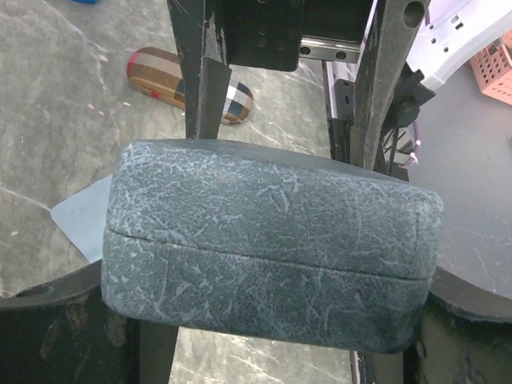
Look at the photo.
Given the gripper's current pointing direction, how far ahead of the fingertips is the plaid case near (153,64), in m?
0.311 m
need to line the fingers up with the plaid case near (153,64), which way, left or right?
Left
